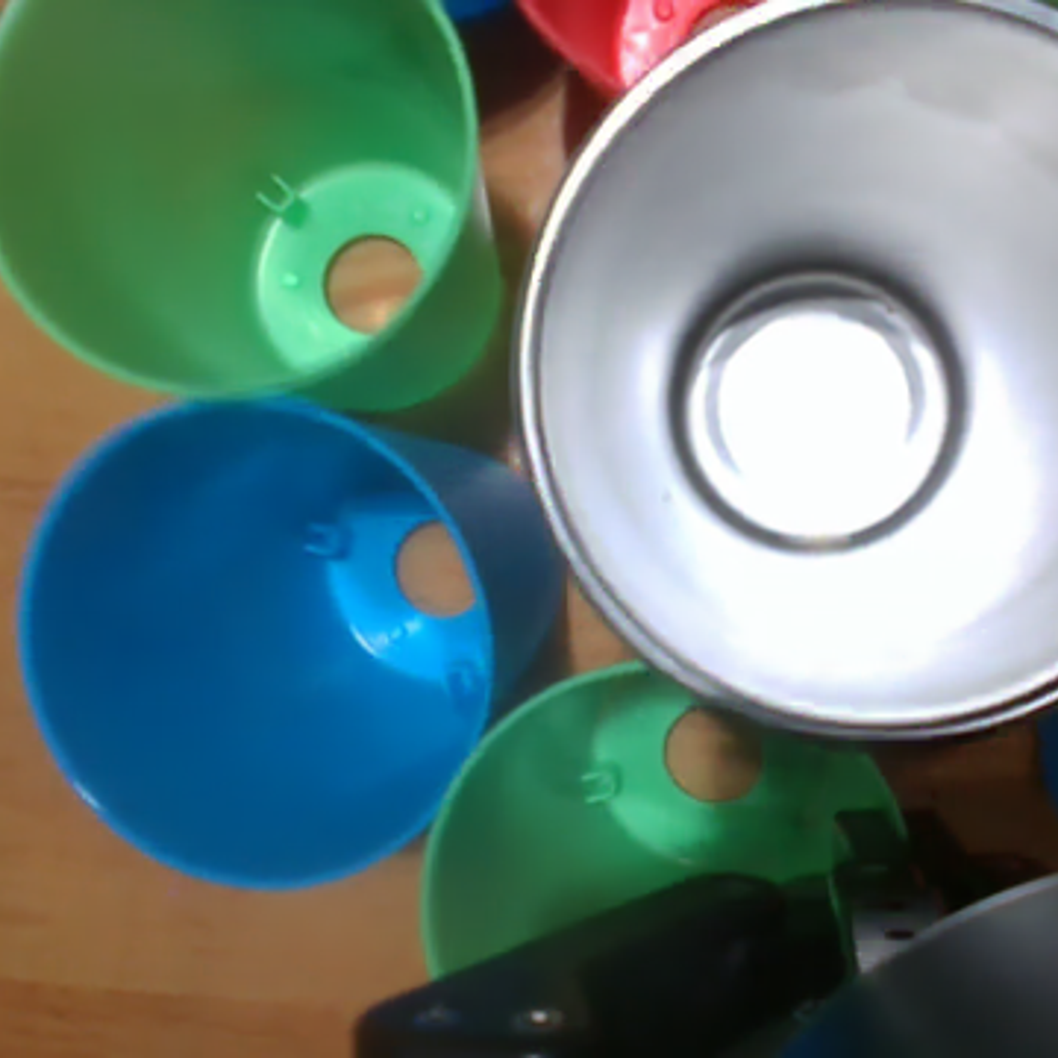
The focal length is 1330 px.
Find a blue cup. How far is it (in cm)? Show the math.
Position in the image: (260, 700)
Endpoints: (208, 876), (341, 419)
Size in pixels = sqrt((341 - 208)^2 + (876 - 419)^2) = 476 px
True size ≈ 8.3 cm
Distance from the camera = focal length * true size / size in pixels = 1330 * 8.3 / 476 = 23.2 cm
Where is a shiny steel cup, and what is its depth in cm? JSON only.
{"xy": [900, 333], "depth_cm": 28.8}
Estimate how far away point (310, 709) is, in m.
0.26
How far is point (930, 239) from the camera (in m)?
0.23
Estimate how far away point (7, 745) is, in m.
0.30
